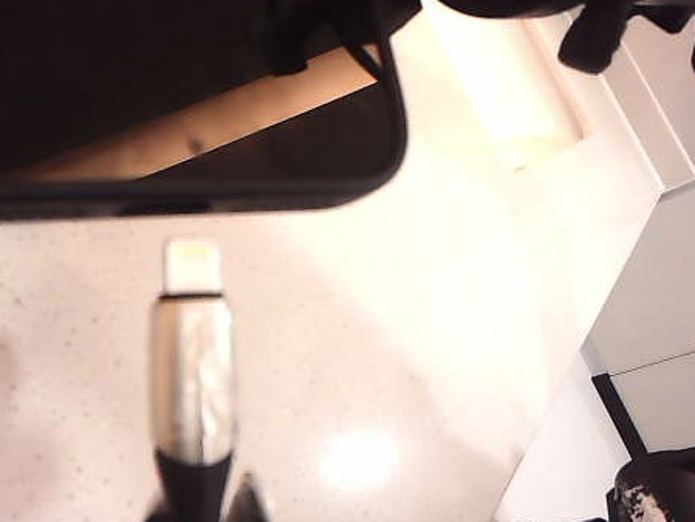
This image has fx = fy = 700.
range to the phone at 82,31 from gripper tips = 6 cm
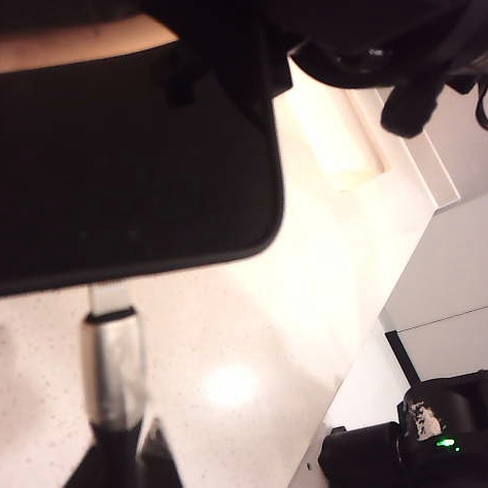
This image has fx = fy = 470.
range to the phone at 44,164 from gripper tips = 6 cm
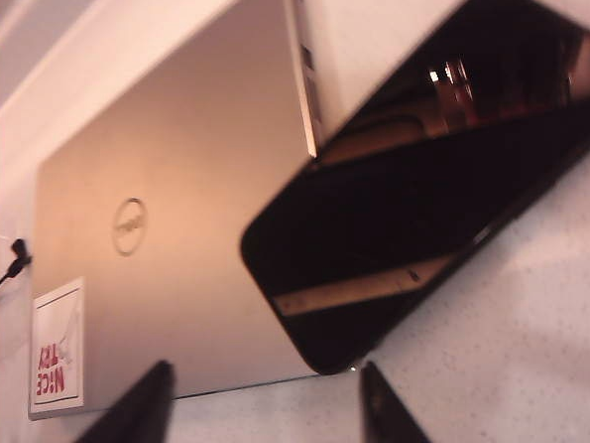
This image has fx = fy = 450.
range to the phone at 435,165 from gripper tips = 12 cm
